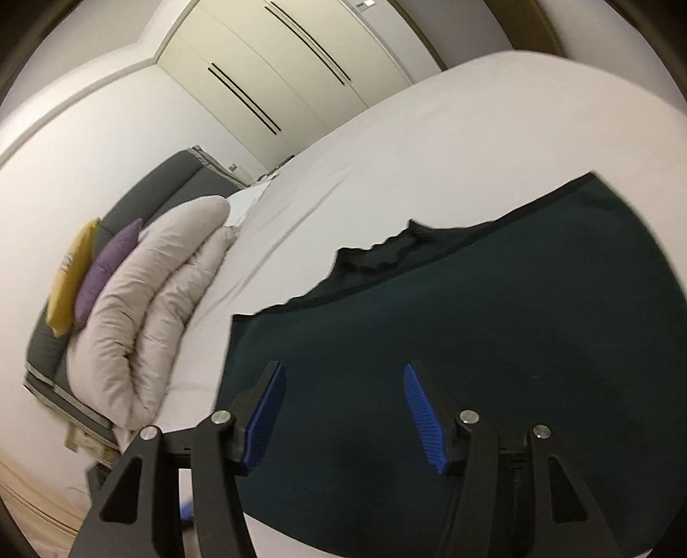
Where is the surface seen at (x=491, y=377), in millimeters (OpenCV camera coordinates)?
(83, 46, 128)

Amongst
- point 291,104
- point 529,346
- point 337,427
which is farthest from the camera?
point 291,104

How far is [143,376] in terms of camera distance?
524 mm

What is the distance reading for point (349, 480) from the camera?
14.2 cm

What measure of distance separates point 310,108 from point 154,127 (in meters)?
1.30

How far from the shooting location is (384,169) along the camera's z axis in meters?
0.44

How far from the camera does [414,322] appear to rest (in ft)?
0.61

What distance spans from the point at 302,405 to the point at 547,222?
24.6 centimetres

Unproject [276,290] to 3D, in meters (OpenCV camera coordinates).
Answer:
(-0.109, -0.010, 0.422)

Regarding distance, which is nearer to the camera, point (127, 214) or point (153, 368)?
point (153, 368)

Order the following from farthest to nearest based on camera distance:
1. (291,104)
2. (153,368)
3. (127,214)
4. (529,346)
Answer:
(291,104) > (127,214) > (153,368) > (529,346)

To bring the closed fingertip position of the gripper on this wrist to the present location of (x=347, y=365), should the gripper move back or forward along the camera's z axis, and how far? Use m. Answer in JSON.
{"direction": "forward", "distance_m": 0.074}

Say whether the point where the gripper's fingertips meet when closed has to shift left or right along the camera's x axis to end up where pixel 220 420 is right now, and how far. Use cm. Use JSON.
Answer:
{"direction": "left", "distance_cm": 4.2}

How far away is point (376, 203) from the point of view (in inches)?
15.03

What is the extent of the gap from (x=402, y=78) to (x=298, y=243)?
184.3 cm

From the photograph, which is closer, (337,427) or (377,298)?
(337,427)

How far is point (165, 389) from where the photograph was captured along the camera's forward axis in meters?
0.55

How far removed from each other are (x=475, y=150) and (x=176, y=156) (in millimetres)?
1965

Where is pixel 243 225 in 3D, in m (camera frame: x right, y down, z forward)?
(-0.420, -0.298, 1.025)

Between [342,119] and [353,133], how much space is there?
1259 mm

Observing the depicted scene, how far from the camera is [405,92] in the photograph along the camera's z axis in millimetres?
869

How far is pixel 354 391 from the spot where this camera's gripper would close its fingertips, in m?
0.07

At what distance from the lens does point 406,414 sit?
0.495 feet

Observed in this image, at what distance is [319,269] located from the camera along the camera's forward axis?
1.215ft

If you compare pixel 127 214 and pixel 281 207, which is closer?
pixel 281 207

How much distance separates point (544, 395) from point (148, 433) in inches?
6.90

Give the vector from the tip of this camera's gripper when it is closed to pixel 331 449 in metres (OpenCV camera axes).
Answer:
(-0.010, 0.072, 0.036)
